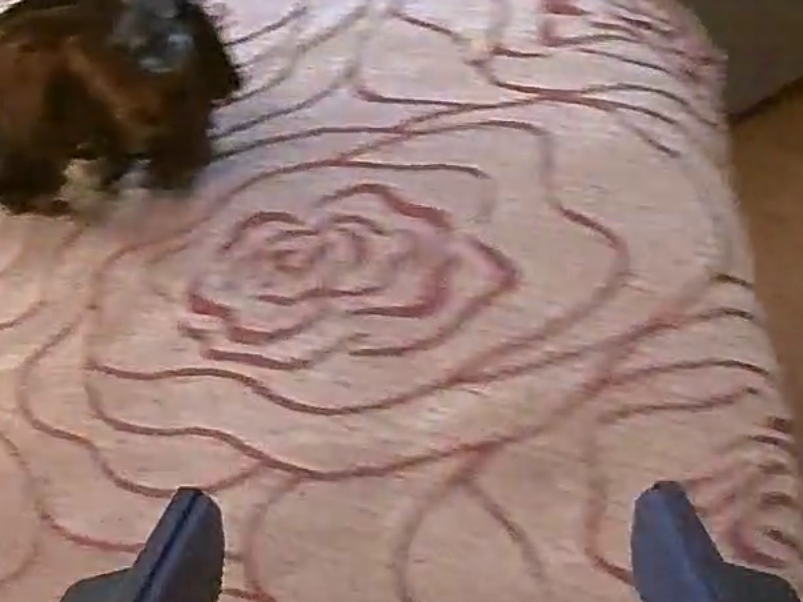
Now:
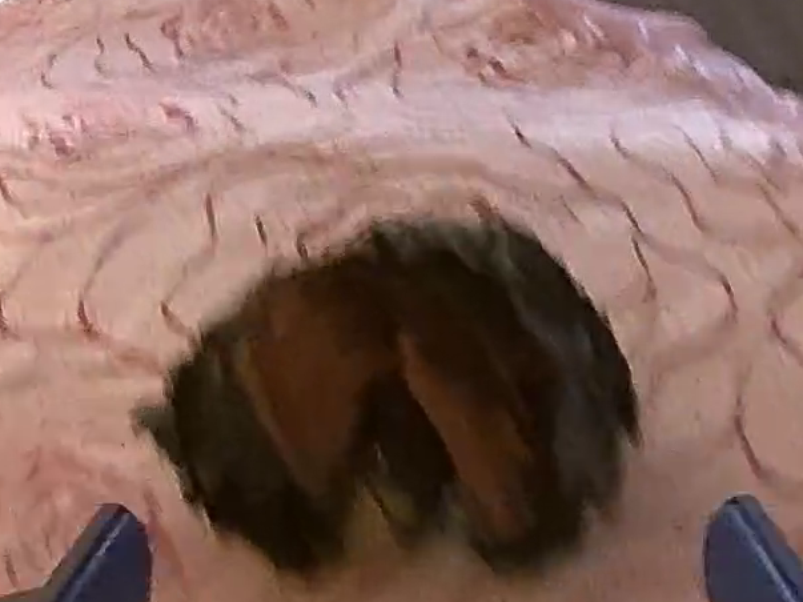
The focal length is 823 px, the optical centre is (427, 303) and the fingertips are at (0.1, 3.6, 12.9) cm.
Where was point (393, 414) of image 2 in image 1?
[68, 87]
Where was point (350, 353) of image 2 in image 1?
[33, 54]
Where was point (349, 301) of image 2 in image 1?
[29, 28]
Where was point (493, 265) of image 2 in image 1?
out of view
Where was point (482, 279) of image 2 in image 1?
out of view
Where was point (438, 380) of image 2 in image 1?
[93, 59]
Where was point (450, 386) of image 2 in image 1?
[101, 61]
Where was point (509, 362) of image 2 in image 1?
[119, 28]
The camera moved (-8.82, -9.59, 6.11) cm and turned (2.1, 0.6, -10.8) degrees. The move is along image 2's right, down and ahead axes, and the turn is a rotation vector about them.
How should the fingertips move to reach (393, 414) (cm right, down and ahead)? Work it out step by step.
Same point in image 1: (68, 87)
Lens distortion: too large to triangulate
Depth: about 15.7 cm
Right of the camera = (x - centre x) * depth / focal length = (393 - 427) * 15.7 / 823 = -0.6 cm
Down from the camera = (y - centre y) * depth / focal length = (414 - 303) * 15.7 / 823 = 2.1 cm
Offset = (right, down, depth) - fingertips = (-0.6, 2.1, 15.7) - (0.1, 3.6, 12.9) = (-0.7, -1.5, 2.8) cm
Between the fingers? no
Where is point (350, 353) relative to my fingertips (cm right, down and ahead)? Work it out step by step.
Same point in image 1: (33, 54)
Lens distortion: too large to triangulate
Depth: about 15.3 cm
Right of the camera = (x - centre x) * depth / focal length = (350 - 427) * 15.3 / 823 = -1.4 cm
Down from the camera = (y - centre y) * depth / focal length = (353 - 303) * 15.3 / 823 = 0.9 cm
Offset = (right, down, depth) - fingertips = (-1.4, 0.9, 15.3) - (0.1, 3.6, 12.9) = (-1.5, -2.7, 2.4) cm
Between the fingers? no
